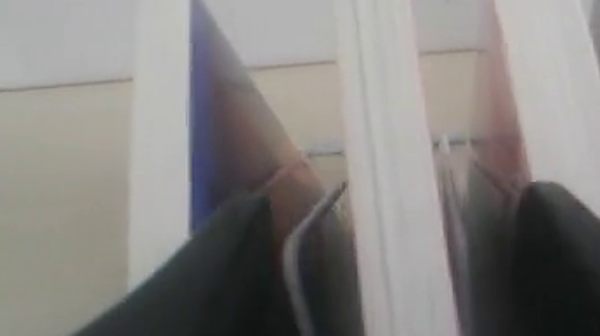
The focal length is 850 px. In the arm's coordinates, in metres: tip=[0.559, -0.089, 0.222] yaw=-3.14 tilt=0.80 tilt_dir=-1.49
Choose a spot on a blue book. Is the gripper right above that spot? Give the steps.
Blue book: pixel (217, 116)
Where the gripper would land: (414, 311)
Error right in the picture ≈ -0.045 m
Error up in the picture ≈ 0.046 m
Picture right, in the arm's axes = (cos(yaw), sin(yaw)) = (cos(-3.14), sin(-3.14)) = (-1.000, -0.002)
Picture up, in the arm's axes = (-sin(yaw), cos(yaw)) = (0.002, -1.000)
Move = error right * picture right + error up * picture up = -0.045 * (-1.000, -0.002) + 0.046 * (0.002, -1.000) = (0.045, -0.046) m
New position = tip + move = (0.559, -0.089) + (0.045, -0.046) = (0.604, -0.135) m
Distance to move = sqrt(0.045^2 + (-0.046)^2) = 0.064 m
Lined up (within 0.02 m)? 0.064 >= 0.02, so no
